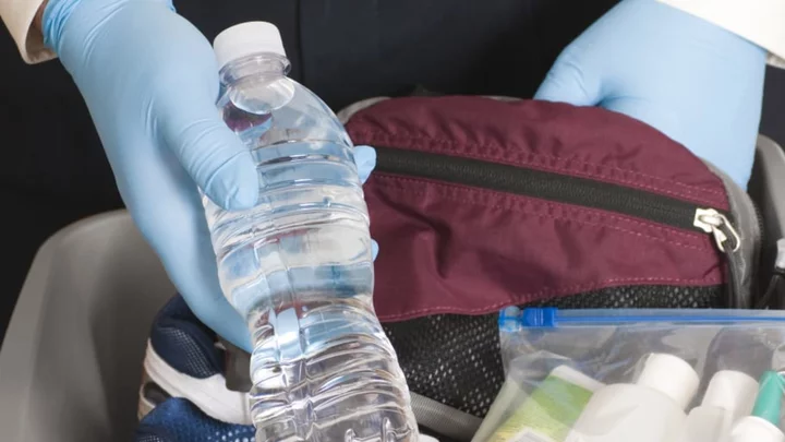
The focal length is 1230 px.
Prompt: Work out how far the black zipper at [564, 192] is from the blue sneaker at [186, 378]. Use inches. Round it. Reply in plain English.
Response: The black zipper at [564, 192] and the blue sneaker at [186, 378] are 8 inches apart.

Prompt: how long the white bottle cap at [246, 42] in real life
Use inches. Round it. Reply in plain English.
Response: Physically, the white bottle cap at [246, 42] is about 1 inch in length.

